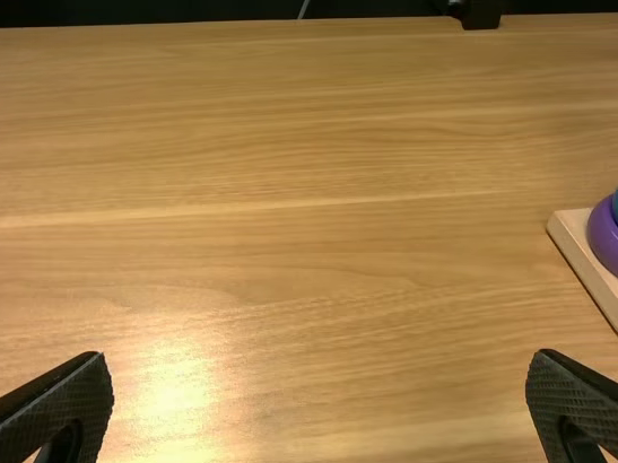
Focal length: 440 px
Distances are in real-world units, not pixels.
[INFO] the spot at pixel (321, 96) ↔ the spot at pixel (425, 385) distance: 11.4 in
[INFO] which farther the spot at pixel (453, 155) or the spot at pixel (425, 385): The spot at pixel (453, 155)
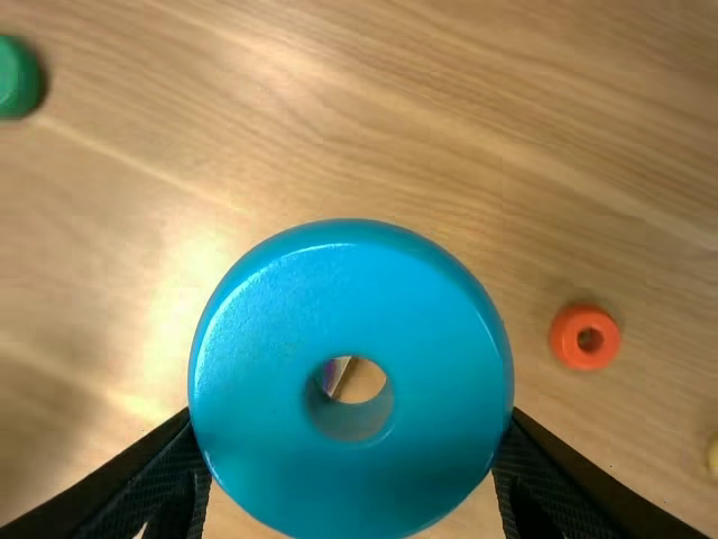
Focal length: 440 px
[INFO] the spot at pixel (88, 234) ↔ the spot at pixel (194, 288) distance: 3.4 in
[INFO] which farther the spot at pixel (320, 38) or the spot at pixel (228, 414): The spot at pixel (320, 38)
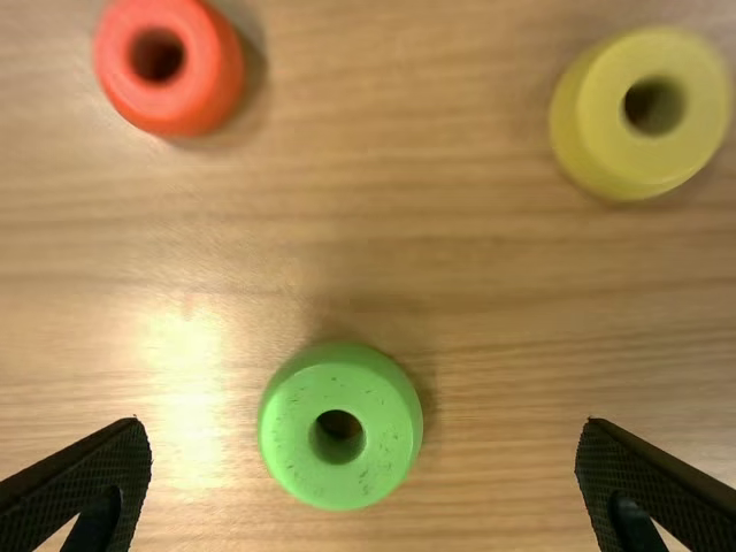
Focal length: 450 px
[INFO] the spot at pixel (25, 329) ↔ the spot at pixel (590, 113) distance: 7.8 in
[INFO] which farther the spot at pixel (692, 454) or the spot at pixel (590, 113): The spot at pixel (692, 454)
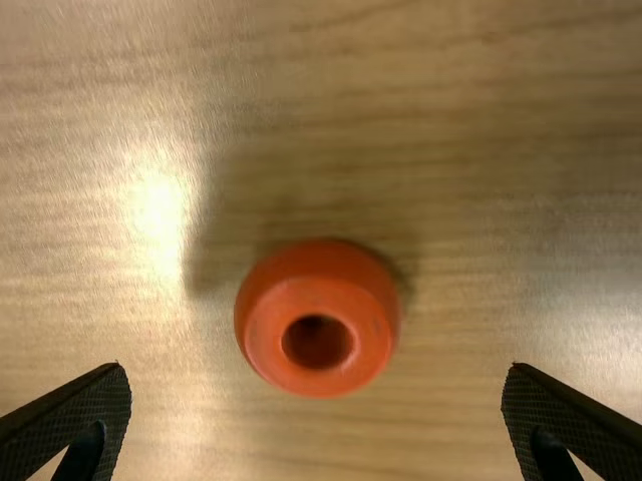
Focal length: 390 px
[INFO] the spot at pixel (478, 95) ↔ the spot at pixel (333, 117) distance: 1.3 in
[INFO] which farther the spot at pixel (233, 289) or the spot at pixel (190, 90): The spot at pixel (233, 289)
